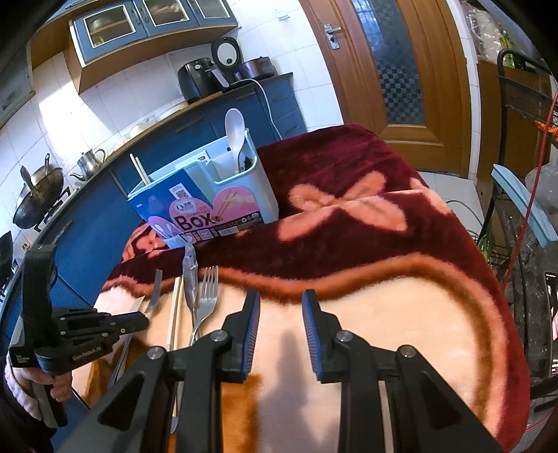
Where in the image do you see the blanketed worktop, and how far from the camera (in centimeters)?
(384, 307), 13.9 centimeters

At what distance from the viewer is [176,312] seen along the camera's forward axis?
203mm

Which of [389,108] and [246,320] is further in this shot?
[389,108]

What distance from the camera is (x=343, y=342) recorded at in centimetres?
7.4

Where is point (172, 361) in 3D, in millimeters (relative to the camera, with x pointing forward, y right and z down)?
(67, -43, 47)

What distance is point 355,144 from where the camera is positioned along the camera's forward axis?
0.338 m

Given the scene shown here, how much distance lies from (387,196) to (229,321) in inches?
8.32

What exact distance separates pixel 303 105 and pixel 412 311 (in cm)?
152.0

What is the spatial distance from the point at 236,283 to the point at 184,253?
0.120 metres

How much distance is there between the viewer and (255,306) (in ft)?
0.348

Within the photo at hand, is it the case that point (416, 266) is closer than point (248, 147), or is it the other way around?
point (416, 266)

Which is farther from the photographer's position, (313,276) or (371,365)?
(313,276)

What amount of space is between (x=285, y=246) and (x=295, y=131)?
1.309m

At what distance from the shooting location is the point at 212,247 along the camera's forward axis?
267 mm

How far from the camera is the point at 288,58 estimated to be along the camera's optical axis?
102.1cm

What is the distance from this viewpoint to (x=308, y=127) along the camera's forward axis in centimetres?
139.1

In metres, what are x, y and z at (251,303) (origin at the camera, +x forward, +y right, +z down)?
(0.106, -0.014, 0.031)

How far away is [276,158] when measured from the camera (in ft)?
1.355
